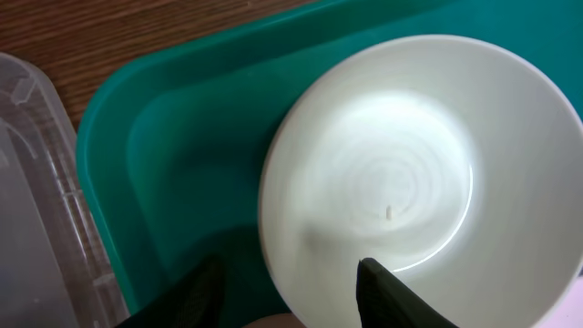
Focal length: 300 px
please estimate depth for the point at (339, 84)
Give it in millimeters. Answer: The point at (339, 84) sits about 111 mm away.
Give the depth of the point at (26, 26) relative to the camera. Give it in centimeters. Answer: It's about 14.3 cm away.
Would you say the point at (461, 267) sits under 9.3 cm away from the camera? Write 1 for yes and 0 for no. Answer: 0
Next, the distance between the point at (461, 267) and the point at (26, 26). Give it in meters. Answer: About 0.237 m apart.
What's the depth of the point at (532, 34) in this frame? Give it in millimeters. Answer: 143 mm.
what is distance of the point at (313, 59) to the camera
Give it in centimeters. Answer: About 14.3 cm.
